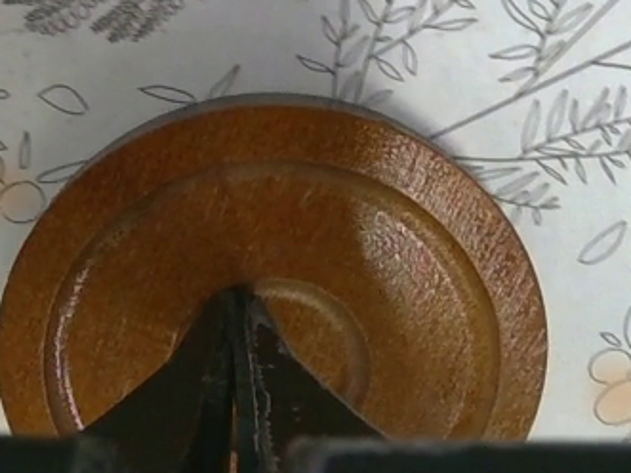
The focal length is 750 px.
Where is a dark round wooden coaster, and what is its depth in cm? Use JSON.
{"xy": [391, 269], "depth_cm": 14.1}
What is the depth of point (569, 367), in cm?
16.2
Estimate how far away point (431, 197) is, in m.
0.14
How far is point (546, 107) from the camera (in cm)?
14.4
